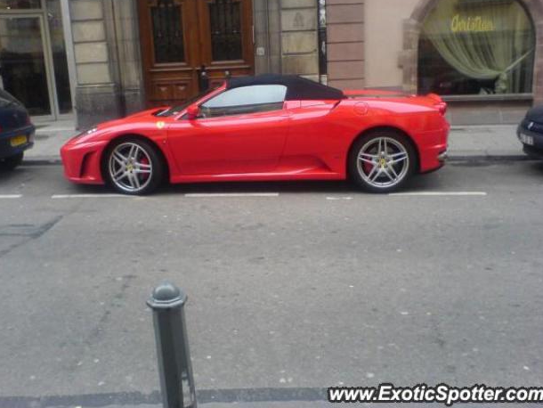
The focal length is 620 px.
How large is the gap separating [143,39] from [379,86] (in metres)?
5.02

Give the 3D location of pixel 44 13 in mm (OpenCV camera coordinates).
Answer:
(-5186, -4350, 14233)

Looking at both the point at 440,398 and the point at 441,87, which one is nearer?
the point at 440,398

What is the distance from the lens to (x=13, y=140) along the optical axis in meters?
8.76

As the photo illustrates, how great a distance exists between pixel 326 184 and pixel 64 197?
3284 mm

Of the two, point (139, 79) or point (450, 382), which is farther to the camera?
point (139, 79)

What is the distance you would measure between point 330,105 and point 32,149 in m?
6.17

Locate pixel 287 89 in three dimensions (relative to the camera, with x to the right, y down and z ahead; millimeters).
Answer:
(199, -1386, 7554)

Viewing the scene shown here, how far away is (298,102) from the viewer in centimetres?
748

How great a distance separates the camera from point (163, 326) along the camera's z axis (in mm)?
2273

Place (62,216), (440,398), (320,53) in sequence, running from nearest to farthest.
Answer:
(440,398), (62,216), (320,53)

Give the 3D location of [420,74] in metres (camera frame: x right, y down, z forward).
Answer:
(3.07, -2.67, 12.87)

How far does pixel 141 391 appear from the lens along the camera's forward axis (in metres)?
3.30

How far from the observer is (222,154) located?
24.5ft

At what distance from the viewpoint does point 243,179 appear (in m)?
7.58

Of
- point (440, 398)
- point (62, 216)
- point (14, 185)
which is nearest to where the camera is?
point (440, 398)

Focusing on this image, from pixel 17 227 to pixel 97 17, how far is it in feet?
24.7

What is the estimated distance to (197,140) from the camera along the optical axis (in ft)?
24.3

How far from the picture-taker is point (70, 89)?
13.9 meters

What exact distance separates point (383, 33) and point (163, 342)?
11.3 metres

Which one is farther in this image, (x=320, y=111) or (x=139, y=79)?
(x=139, y=79)

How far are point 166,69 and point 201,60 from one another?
2.55 ft

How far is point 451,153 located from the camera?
31.7 ft
